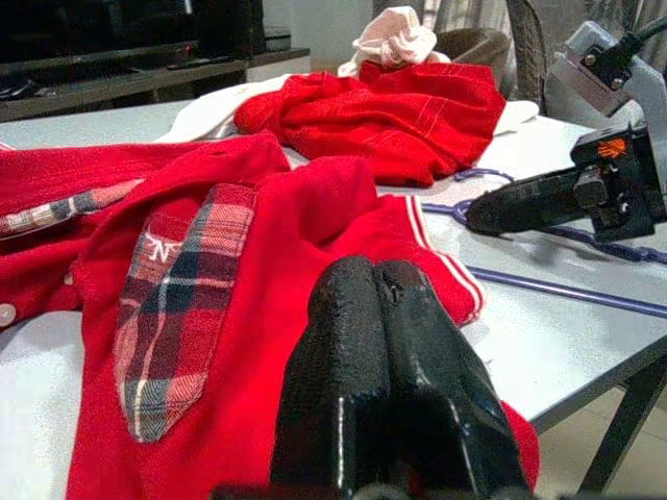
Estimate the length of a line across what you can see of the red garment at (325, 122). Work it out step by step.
Actual size ≈ 29.2 cm
Edges: (234, 120), (494, 126)
Apparent size = √((494 - 234)² + (126 - 120)²) = 260 px
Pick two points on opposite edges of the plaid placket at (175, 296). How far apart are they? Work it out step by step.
Actual size ≈ 8.6 cm
Edges: (136, 439), (201, 206)
Apparent size = √((201 - 136)² + (439 - 206)²) = 242 px
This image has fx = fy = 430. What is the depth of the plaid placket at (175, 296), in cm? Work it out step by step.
Distance = focal length · actual size / apparent size = 430 · 8.6 / 242 = 15.3 cm
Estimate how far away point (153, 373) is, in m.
0.14
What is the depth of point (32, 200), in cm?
22.3
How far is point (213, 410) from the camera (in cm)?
13.5
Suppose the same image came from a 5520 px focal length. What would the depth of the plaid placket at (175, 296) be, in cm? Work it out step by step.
Distance = focal length · actual size / apparent size = 5520 · 8.6 / 242 = 196.2 cm
